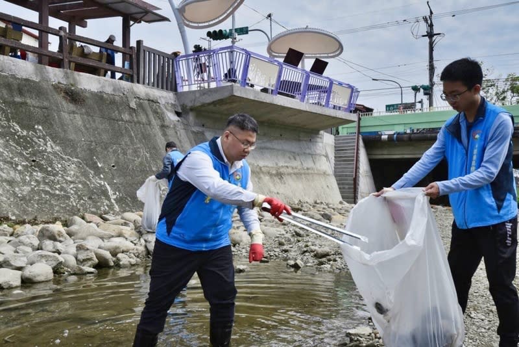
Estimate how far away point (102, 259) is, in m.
6.930
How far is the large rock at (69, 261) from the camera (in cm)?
651.2
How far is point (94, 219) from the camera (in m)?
8.562
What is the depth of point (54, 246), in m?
6.789
